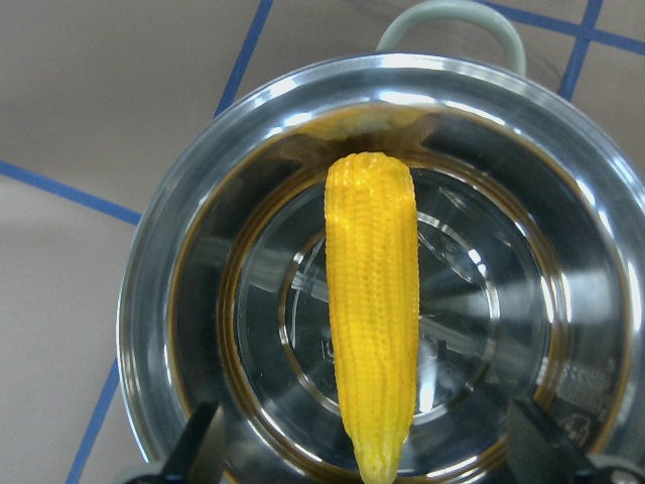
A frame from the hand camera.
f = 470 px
Quick one: fingertip distance to the corn located at x=370, y=209?
A) 233 millimeters
B) 107 millimeters
B)
Quick one: fingertip distance to the pot located at x=531, y=209?
A) 143 millimeters
B) 91 millimeters
A)
